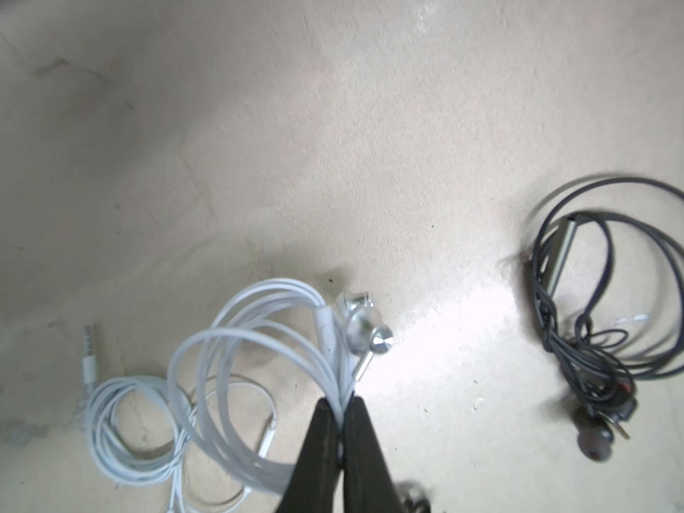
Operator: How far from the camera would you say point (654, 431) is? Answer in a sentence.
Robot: The depth is 14.7 centimetres.
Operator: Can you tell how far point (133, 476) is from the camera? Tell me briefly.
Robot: About 15.1 centimetres.
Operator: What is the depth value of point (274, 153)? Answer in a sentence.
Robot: Point (274, 153) sits about 13.4 centimetres away.
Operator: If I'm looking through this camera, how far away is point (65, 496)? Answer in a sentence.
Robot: It's about 15.3 centimetres away.
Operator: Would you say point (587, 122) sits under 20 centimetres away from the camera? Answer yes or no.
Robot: Yes
